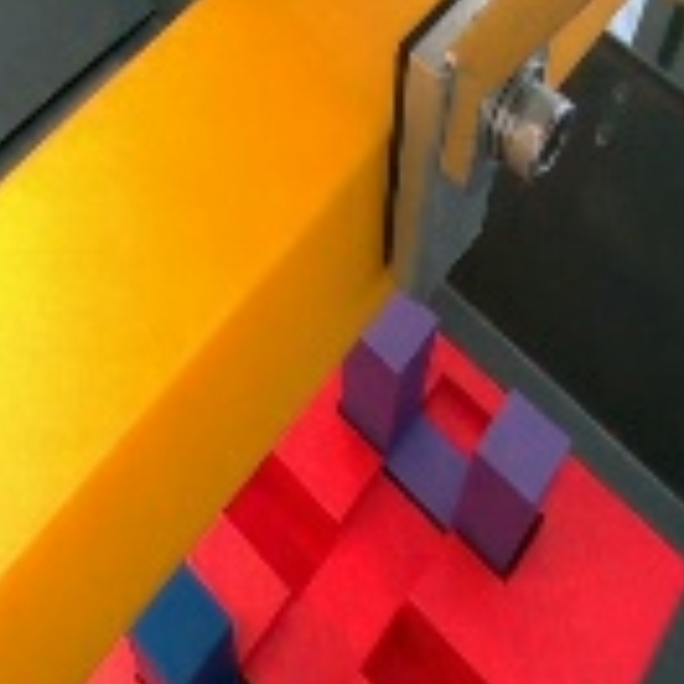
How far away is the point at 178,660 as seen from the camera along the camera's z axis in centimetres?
29.8

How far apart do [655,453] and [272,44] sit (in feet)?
1.284

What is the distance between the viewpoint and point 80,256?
4.23 inches

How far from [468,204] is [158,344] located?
5.3 cm

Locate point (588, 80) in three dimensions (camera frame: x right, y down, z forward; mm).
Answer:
(120, -96, 400)

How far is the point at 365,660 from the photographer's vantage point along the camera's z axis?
0.372m

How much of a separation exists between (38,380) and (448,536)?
12.10 inches

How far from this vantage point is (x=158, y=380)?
0.100 meters

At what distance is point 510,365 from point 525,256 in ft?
0.176

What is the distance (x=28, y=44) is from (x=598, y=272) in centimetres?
38.6

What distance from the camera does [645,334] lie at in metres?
0.434

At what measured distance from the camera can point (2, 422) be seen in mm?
97

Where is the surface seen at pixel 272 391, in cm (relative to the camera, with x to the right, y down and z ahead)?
(-1.1, 0.6, 12.5)

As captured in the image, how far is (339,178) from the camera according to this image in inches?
4.52

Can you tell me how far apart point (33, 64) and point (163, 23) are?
10.1cm

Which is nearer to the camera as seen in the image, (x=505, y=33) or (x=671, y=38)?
(x=505, y=33)

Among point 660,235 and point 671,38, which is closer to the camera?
point 660,235

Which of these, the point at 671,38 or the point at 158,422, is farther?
the point at 671,38

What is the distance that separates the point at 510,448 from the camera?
0.345 meters

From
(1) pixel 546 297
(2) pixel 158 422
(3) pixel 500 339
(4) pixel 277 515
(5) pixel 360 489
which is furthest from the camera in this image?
(3) pixel 500 339

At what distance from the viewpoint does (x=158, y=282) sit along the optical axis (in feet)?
0.349

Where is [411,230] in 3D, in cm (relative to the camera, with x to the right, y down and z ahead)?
(1.1, -1.3, 12.4)

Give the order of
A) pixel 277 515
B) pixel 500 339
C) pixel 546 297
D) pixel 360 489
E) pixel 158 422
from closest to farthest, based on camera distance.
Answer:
pixel 158 422 → pixel 360 489 → pixel 277 515 → pixel 546 297 → pixel 500 339
